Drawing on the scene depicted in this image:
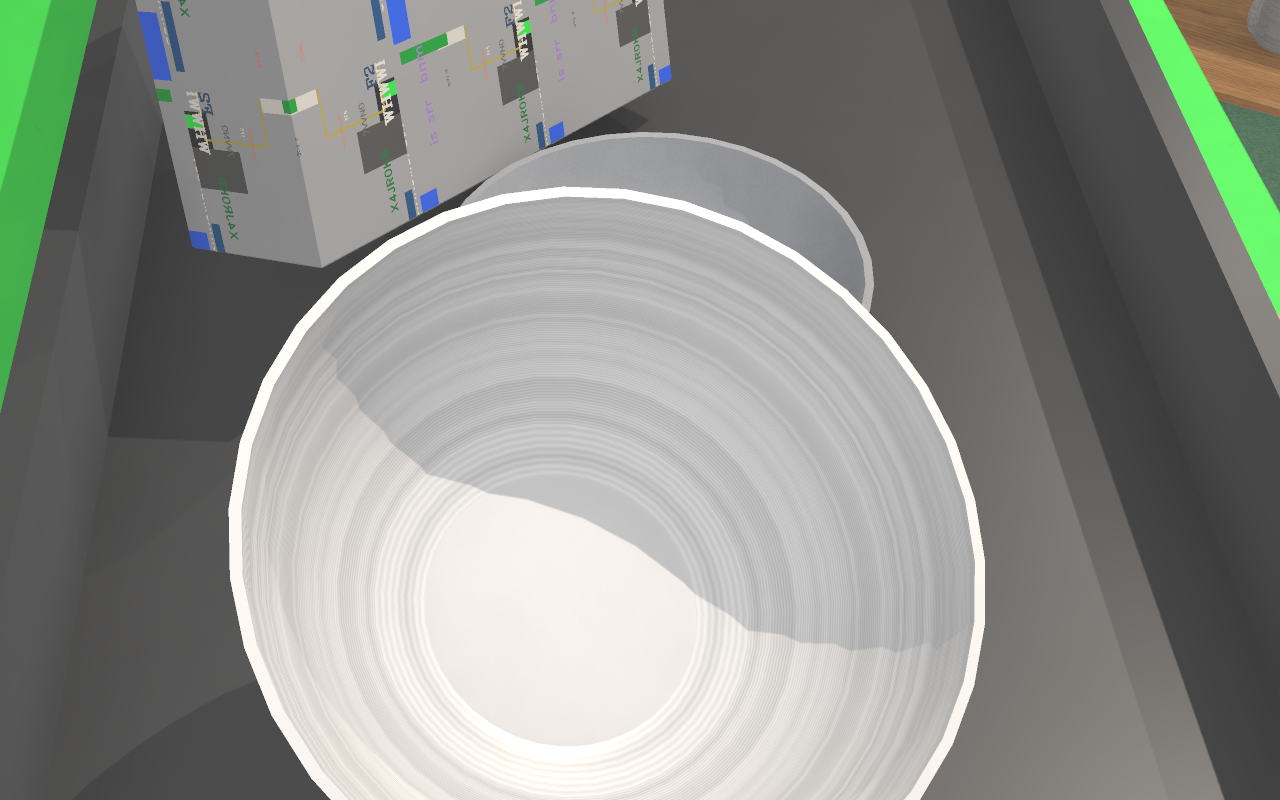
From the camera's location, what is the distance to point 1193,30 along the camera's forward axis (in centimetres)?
236.5

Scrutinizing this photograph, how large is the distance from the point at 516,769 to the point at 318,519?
0.09m

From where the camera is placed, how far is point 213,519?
2.019ft

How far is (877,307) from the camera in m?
0.70

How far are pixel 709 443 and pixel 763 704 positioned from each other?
79 mm

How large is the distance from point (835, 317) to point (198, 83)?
0.23 meters

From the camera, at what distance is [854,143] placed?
770mm

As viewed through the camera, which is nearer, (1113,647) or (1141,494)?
(1113,647)

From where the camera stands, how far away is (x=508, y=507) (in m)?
0.54

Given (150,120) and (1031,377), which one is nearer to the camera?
(1031,377)

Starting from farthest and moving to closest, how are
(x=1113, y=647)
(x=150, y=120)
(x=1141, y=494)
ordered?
(x=150, y=120) > (x=1141, y=494) > (x=1113, y=647)

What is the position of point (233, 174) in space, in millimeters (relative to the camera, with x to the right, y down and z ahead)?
(-136, -76, 616)

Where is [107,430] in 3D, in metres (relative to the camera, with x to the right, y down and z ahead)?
(-0.186, 0.011, 0.641)

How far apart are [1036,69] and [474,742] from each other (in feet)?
1.45

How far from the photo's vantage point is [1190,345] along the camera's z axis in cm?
63.9

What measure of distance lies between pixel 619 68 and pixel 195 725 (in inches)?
12.53

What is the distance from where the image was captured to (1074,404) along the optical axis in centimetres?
66.5

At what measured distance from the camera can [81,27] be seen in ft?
2.70

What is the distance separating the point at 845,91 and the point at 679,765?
0.37 metres

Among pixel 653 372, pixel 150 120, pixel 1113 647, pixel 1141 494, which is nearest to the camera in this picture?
pixel 653 372

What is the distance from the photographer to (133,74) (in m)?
0.71

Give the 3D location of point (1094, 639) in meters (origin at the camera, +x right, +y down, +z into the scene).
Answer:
(0.146, 0.077, 0.590)
